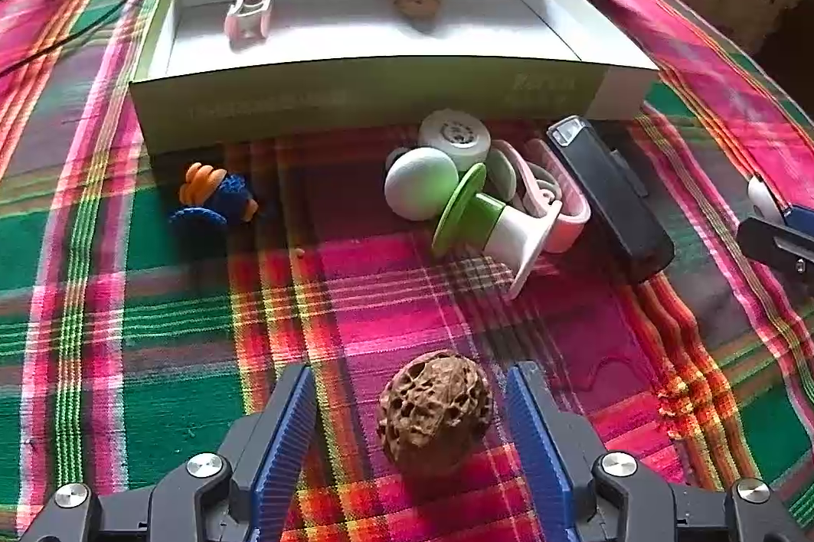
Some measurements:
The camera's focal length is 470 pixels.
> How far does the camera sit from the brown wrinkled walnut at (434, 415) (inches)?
Seen from the camera, the brown wrinkled walnut at (434, 415) lies at a depth of 4 in.
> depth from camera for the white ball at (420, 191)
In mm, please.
The camera is separated from the white ball at (420, 191) by 153 mm.
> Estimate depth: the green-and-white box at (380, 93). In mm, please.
Relative to the camera, the green-and-white box at (380, 93) sits at a depth of 176 mm.
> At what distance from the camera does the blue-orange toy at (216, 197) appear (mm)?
In this image, the depth of the blue-orange toy at (216, 197) is roughly 141 mm.
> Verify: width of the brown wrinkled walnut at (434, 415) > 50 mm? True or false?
False
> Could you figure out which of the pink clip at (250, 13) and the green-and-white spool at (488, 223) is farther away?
Of the pair the pink clip at (250, 13) and the green-and-white spool at (488, 223), the one farther out is the pink clip.
